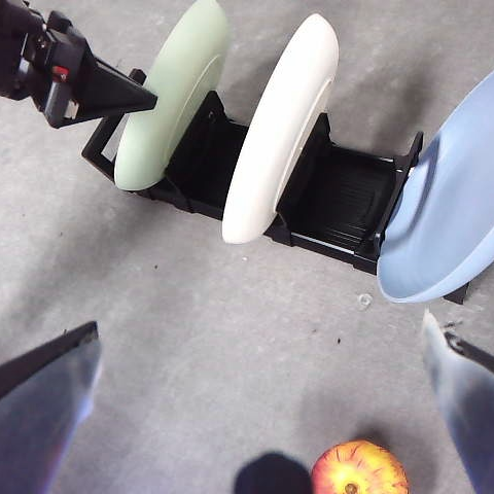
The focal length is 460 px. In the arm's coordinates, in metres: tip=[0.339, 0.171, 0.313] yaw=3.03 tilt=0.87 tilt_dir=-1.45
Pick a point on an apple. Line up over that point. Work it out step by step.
Apple: at (360, 472)
Going straight down, the gripper lands at: (357, 432)
Gap right in the picture ≈ 0.028 m
Gap up in the picture ≈ -0.036 m
Picture right, in the arm's axes = (cos(yaw), sin(yaw)) = (cos(3.03), sin(3.03)) = (-0.994, 0.111)
Picture up, in the arm's axes = (-sin(yaw), cos(yaw)) = (-0.111, -0.994)
Move = gap right × picture right + gap up × picture up = 0.028 × (-0.994, 0.111) + (-0.036) × (-0.111, -0.994) = (-0.024, 0.039) m
New position = tip + move = (0.339, 0.171) + (-0.024, 0.039) = (0.315, 0.210) m
Distance to move = √((-0.024)² + 0.039²) = 0.046 m
Lined up before moving (within 0.02 m)? 0.046 ≥ 0.02, so no
